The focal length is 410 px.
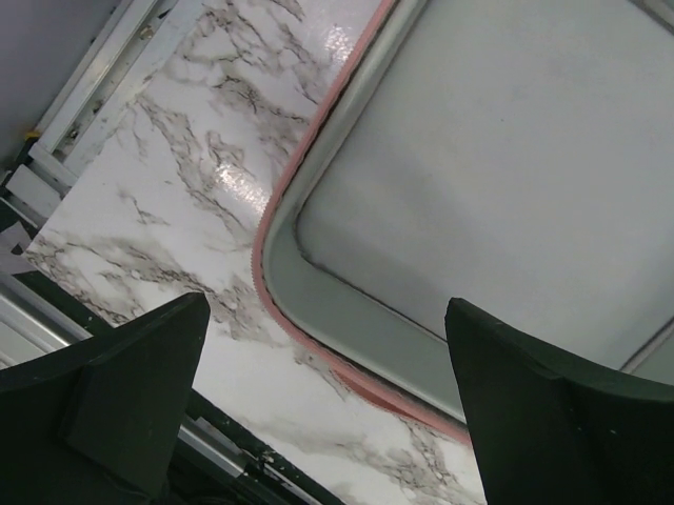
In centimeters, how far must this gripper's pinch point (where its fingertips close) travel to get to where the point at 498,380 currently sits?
6.8

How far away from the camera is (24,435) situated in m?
0.065

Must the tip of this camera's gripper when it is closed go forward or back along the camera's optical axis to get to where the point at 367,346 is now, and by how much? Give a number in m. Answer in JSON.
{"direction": "forward", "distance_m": 0.050}

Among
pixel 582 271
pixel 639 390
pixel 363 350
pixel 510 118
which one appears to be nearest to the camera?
pixel 639 390

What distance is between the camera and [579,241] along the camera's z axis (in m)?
0.244

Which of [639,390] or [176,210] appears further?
[176,210]

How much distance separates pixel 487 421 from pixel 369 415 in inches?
7.96

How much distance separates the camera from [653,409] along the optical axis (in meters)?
0.050

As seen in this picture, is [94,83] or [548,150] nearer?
[548,150]

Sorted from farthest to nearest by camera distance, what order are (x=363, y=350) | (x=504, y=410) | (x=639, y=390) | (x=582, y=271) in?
(x=582, y=271), (x=363, y=350), (x=504, y=410), (x=639, y=390)

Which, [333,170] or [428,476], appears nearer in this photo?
[333,170]

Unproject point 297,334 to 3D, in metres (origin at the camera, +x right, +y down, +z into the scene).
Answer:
(-0.019, 0.034, 0.181)

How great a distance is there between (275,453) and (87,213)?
217 millimetres

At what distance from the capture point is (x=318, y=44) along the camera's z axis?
220mm

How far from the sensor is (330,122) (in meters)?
0.147

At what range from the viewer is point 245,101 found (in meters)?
0.231

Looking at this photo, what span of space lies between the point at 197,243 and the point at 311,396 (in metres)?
0.132

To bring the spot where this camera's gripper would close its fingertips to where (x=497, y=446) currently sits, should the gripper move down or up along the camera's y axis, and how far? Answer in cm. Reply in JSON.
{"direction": "down", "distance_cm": 2.8}

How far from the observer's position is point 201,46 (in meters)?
0.223

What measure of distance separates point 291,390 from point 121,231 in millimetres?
155

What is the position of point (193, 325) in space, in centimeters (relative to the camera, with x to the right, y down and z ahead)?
(-4.9, 2.3, 13.7)

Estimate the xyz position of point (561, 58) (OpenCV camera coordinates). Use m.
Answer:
(0.117, -0.105, 0.215)

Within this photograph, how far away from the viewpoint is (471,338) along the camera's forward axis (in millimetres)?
120

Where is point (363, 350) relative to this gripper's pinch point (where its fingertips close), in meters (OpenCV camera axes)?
(0.018, 0.025, 0.043)

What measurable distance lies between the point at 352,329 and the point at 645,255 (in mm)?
184

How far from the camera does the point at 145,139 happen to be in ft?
0.786

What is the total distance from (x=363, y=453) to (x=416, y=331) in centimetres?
11.3
